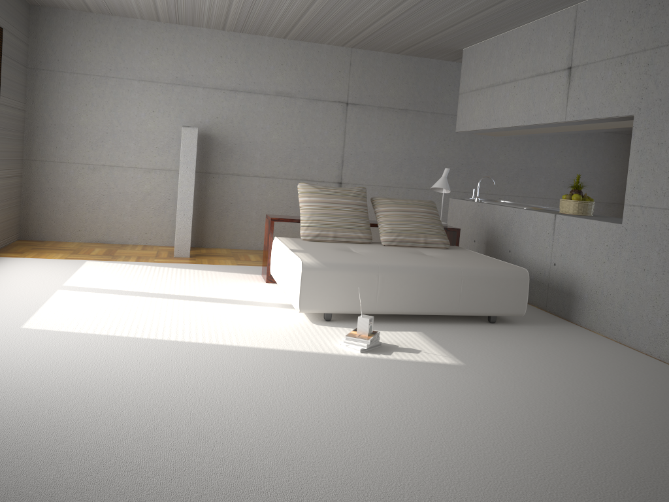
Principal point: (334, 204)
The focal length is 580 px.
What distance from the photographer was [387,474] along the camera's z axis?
2.49 m

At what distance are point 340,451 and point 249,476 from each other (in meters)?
0.46

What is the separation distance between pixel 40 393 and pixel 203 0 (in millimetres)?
5061

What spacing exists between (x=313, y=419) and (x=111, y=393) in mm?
1101

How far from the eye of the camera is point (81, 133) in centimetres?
793

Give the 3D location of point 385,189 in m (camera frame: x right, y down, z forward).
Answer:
(0.80, -0.24, 9.06)

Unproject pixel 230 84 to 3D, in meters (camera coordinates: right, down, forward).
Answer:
(-1.50, -1.74, 8.36)

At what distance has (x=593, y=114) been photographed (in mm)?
5486

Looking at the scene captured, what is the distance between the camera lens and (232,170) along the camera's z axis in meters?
8.46

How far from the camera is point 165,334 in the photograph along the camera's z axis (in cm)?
419

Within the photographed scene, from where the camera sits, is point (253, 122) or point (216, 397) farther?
point (253, 122)

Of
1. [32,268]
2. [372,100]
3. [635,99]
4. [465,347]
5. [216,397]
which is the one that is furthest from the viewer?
[372,100]

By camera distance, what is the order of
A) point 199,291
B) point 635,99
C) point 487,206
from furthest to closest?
point 487,206 → point 199,291 → point 635,99

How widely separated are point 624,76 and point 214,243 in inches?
226

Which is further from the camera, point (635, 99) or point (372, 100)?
point (372, 100)

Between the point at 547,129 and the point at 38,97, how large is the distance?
6.59m

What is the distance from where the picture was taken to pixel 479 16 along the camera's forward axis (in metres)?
6.52

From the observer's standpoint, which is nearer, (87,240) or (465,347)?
(465,347)

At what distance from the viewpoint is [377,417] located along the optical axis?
10.0 ft

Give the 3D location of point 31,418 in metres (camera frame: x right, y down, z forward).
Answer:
(-1.44, 1.01, 2.73)

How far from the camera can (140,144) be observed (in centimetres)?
812

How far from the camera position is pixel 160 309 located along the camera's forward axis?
15.9 ft

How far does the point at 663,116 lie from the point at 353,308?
9.75 feet
